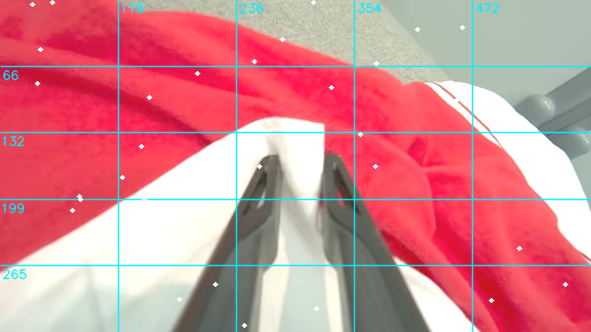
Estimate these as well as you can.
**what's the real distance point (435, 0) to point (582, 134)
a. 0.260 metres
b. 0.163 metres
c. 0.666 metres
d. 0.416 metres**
a

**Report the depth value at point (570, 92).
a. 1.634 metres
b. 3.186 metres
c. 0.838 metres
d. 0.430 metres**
d

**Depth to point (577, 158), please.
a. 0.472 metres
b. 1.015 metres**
a

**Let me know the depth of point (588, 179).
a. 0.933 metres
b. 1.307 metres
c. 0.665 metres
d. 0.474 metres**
d

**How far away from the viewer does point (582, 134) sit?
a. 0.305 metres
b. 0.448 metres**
b

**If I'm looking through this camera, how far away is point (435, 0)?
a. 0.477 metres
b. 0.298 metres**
a

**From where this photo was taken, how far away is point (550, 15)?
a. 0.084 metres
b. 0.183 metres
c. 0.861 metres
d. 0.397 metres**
d

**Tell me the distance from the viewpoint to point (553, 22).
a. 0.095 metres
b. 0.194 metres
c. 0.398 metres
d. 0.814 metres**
c

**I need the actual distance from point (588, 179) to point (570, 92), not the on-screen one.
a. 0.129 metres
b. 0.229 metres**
a

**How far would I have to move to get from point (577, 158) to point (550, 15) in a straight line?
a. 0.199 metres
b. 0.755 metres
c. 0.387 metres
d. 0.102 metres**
a

